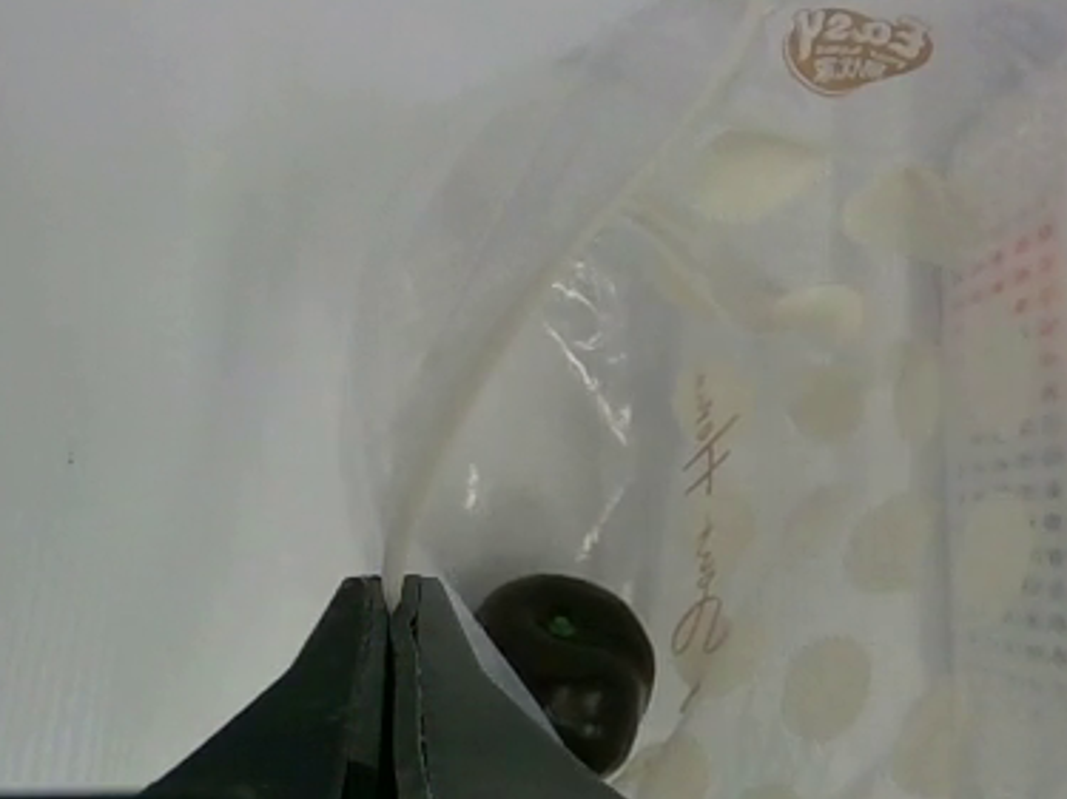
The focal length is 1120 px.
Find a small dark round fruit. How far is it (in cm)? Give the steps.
Position in the image: (570, 635)
Opposite edges: (528, 578), (635, 732)
Span in the image = sqrt((635 - 528)^2 + (732 - 578)^2) = 188 px
True span: about 5.3 cm
Distance = focal length * true span / span in the image = 1120 * 5.3 / 188 = 31.6 cm
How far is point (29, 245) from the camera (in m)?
0.35
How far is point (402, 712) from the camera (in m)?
0.10
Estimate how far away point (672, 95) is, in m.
0.41
